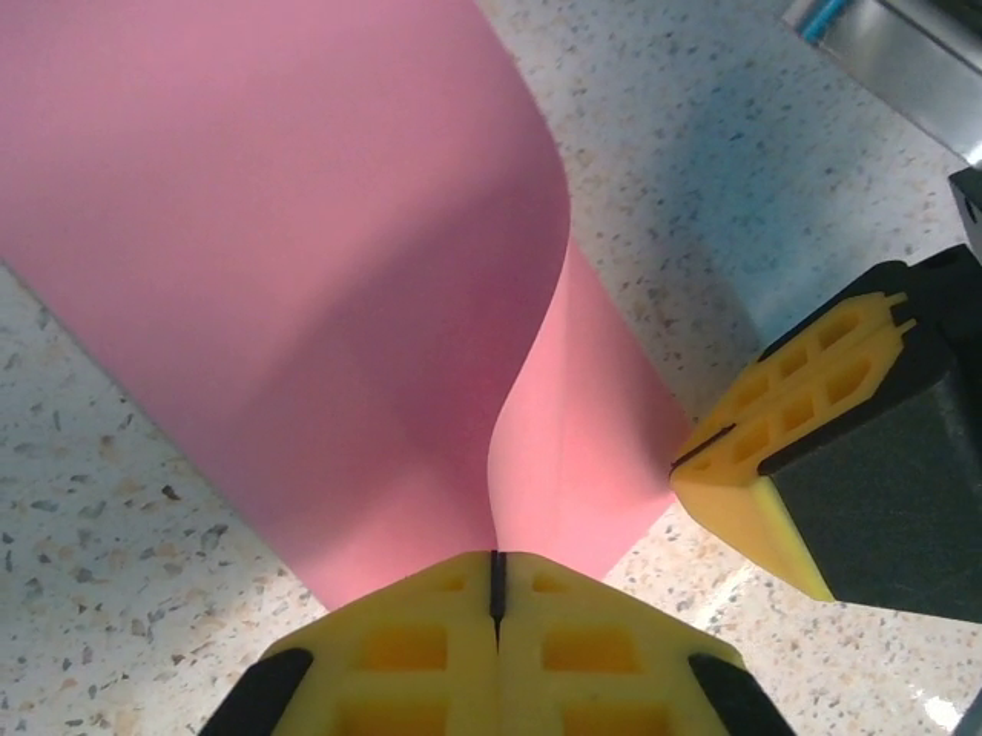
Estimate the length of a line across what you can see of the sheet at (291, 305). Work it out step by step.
Real span ≈ 12.1 cm
Edges: (48, 305), (612, 305)
Apparent span = 612 − 48 = 564 px
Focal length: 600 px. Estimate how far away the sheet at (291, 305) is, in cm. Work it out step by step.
Depth = focal length × real span ÷ apparent span = 600 × 12.1 ÷ 564 = 12.9 cm
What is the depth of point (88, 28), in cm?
10.9
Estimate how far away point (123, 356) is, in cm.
11.2
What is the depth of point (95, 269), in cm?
11.0
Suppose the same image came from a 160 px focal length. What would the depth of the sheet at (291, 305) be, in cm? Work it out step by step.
Depth = focal length × real span ÷ apparent span = 160 × 12.1 ÷ 564 = 3.4 cm
